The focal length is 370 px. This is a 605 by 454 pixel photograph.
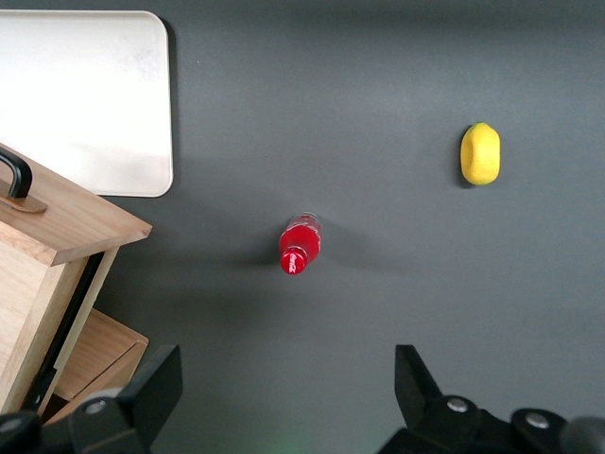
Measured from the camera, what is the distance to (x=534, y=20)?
1.633ft

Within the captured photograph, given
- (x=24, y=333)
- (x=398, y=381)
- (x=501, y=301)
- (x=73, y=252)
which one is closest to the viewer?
(x=398, y=381)

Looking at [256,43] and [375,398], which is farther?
[375,398]

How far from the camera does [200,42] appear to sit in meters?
0.532

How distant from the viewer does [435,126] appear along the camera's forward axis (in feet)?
1.748

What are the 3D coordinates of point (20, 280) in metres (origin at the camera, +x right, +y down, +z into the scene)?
(-0.315, 0.058, 0.396)

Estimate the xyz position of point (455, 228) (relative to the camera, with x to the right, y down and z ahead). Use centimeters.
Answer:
(22.8, 0.2, 55.9)

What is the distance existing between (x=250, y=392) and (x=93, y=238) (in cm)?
43.1

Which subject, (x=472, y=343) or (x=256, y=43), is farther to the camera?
(x=472, y=343)

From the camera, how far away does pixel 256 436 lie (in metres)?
0.658

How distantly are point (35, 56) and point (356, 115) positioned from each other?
500mm

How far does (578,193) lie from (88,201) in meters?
0.657

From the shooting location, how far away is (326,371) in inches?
24.50

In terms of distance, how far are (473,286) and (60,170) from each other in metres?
0.687

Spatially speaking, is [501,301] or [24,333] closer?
[24,333]

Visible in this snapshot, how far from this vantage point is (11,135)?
58.0 cm

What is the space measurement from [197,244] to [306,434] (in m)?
0.392

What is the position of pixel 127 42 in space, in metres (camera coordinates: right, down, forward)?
(-0.269, -0.277, 0.539)

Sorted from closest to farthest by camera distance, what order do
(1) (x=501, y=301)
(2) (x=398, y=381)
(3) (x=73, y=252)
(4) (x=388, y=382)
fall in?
(2) (x=398, y=381) < (3) (x=73, y=252) < (1) (x=501, y=301) < (4) (x=388, y=382)

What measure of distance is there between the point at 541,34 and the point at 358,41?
25.1 centimetres

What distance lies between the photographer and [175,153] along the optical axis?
1.862ft

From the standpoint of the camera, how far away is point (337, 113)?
539mm

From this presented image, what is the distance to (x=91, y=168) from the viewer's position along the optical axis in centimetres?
58.0
